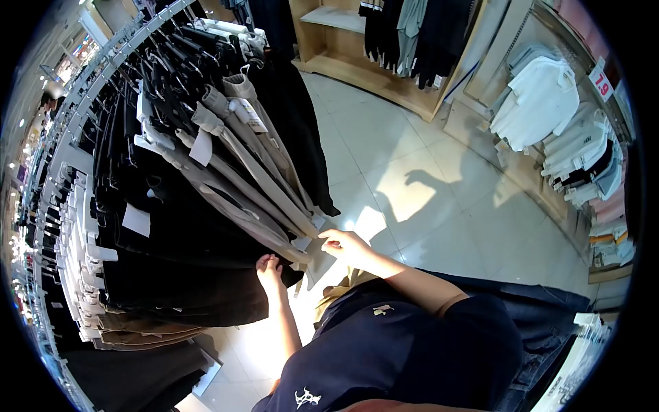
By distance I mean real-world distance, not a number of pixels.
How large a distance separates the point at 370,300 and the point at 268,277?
232 millimetres

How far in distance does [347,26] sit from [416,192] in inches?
50.29

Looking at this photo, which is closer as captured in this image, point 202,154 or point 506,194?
point 202,154

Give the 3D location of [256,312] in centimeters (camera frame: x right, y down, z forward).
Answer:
(-20.6, 38.9, 59.1)

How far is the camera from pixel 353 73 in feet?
5.062

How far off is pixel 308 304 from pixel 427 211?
103.6 centimetres

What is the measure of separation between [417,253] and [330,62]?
167.7cm

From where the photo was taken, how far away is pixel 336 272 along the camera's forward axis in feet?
4.160

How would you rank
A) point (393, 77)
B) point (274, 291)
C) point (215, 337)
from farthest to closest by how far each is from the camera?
point (393, 77) → point (215, 337) → point (274, 291)

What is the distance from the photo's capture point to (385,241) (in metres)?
1.343

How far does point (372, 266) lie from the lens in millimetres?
378

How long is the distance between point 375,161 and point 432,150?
47.4 centimetres

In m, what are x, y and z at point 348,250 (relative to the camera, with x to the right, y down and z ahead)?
(0.058, 0.108, 0.394)

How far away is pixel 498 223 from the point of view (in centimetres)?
114.8

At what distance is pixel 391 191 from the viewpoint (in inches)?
54.77

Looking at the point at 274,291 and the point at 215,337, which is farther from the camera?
the point at 215,337

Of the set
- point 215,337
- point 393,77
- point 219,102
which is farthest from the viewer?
point 393,77

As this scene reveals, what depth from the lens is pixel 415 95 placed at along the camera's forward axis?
1465 mm

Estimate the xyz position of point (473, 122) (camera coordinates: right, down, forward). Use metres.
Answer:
(1.231, -0.569, 1.279)

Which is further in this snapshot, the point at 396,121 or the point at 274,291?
the point at 396,121

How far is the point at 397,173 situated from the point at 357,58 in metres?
1.119

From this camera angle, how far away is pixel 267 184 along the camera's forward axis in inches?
17.10

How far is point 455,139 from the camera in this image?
55.23 inches
